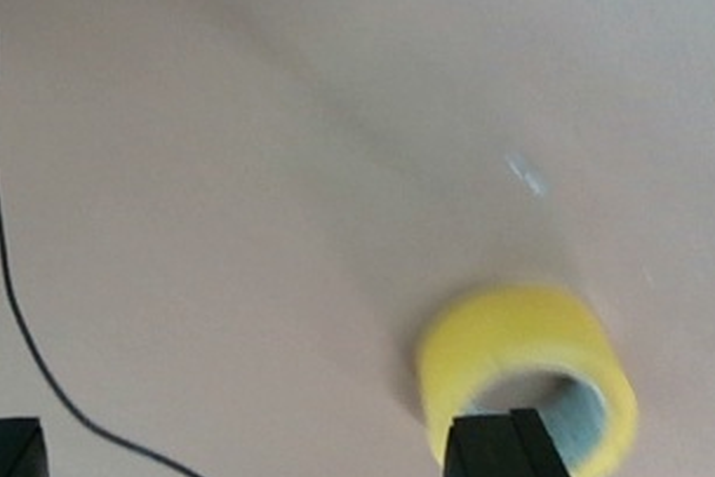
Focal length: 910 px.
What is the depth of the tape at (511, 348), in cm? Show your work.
Physical size: about 10.8 cm
Edge pixels: (419, 387), (629, 387)
Size in the image = 629 - 419 = 210 px
Depth = focal length * physical size / size in the image = 910 * 10.8 / 210 = 46.8 cm
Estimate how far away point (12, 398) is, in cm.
52.4
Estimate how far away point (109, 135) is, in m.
0.452
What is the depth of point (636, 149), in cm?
45.9
